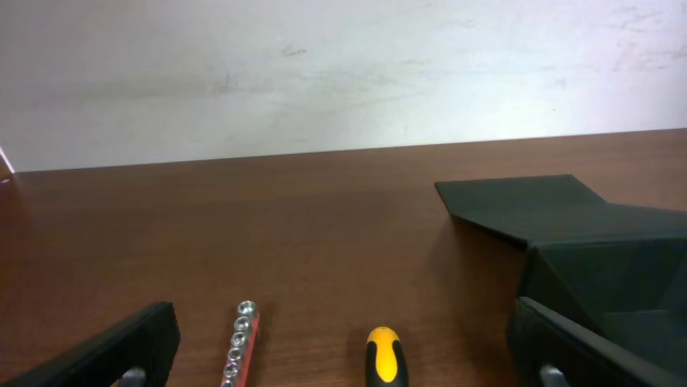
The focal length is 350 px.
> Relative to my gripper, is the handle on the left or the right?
I'd say right.
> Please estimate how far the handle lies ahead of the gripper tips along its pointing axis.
Estimated 0.091m.
